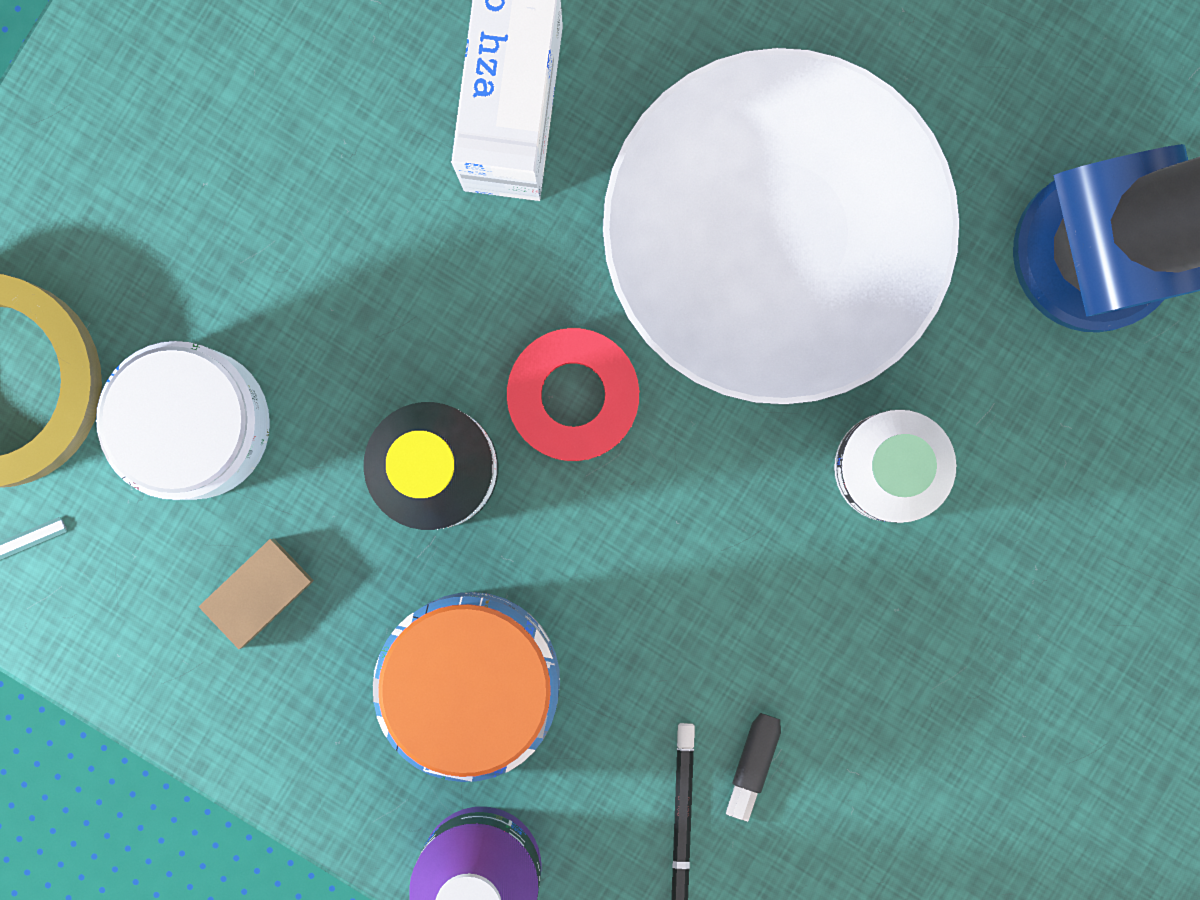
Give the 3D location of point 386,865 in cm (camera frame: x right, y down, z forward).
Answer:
(-10.6, 20.7, 216.2)

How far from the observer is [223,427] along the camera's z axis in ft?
6.715

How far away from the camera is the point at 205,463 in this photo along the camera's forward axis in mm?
2046

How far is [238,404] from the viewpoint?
80.58 inches

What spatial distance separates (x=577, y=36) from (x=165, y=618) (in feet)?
1.168

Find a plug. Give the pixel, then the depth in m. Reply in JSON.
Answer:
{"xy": [754, 765], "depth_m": 2.149}

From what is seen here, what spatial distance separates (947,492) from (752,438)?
12.6cm

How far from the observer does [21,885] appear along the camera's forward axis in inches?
120.43

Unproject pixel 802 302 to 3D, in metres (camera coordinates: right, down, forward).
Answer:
(0.101, -0.073, 2.161)

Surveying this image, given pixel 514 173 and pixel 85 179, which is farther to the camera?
pixel 85 179

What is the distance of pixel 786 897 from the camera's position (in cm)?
216.2

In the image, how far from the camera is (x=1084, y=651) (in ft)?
7.098

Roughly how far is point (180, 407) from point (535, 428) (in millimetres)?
193

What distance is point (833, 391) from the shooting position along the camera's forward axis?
2110 millimetres

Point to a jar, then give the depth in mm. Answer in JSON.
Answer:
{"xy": [466, 687], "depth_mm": 2041}

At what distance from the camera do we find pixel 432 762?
204.0 centimetres

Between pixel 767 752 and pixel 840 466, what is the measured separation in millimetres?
151
